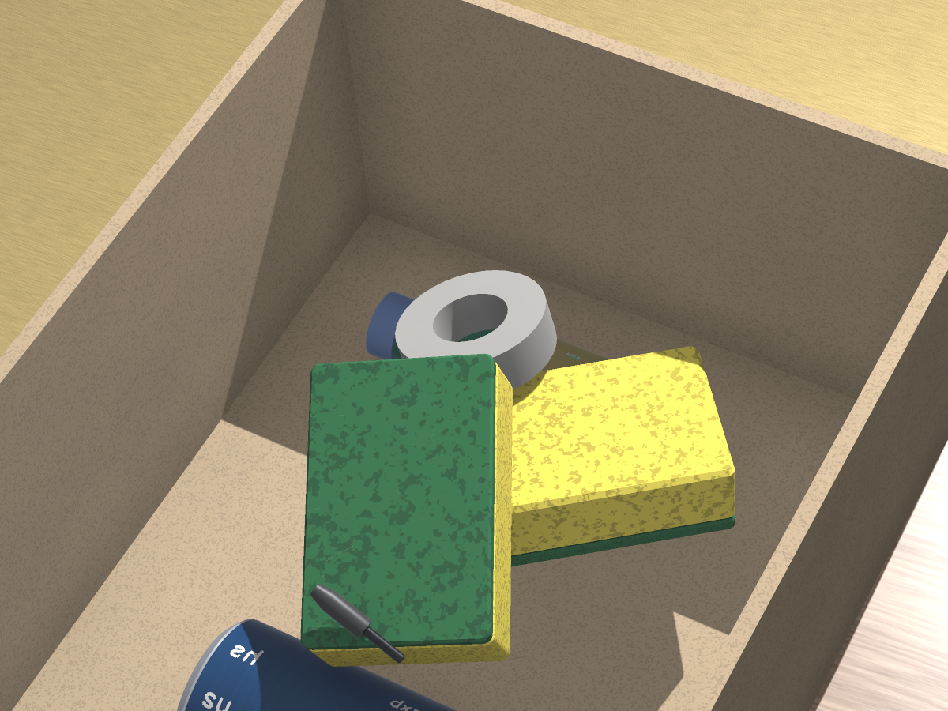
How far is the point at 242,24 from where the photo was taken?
2.30 m

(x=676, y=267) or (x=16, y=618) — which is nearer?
(x=16, y=618)

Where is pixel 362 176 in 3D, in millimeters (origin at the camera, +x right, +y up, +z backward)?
(-52, 84, -1158)

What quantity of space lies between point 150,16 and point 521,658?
139.3 centimetres

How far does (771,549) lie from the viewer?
1.06 m

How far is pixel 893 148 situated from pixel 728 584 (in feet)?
0.66

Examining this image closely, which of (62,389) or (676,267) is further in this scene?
(676,267)

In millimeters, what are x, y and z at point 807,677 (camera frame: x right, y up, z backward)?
(132, -127, -979)

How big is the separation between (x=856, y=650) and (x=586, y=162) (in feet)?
0.78

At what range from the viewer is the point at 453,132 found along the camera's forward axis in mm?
1101

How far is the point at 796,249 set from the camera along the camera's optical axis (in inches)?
41.08

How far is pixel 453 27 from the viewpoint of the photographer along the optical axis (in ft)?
3.43

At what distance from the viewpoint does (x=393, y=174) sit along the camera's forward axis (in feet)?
3.77

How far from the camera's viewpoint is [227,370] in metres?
1.10

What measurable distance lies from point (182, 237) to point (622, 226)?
0.658 feet

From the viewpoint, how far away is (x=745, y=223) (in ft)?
3.44
